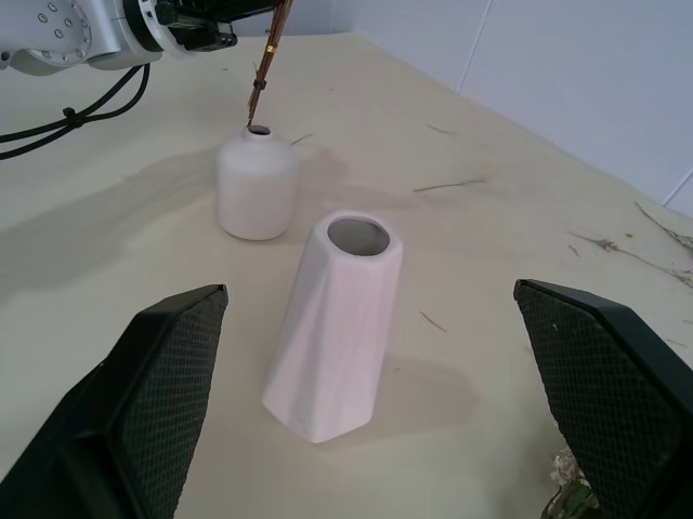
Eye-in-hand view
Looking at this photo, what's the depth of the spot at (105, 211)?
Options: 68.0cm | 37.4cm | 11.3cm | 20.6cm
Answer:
37.4cm
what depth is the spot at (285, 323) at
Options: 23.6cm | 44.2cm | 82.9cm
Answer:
23.6cm
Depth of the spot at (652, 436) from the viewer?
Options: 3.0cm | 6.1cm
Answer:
6.1cm
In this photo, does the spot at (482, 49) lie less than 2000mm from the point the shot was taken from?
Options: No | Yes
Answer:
Yes
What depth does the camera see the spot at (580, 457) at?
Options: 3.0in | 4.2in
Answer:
3.0in
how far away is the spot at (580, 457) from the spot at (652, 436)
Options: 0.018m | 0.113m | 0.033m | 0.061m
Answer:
0.018m
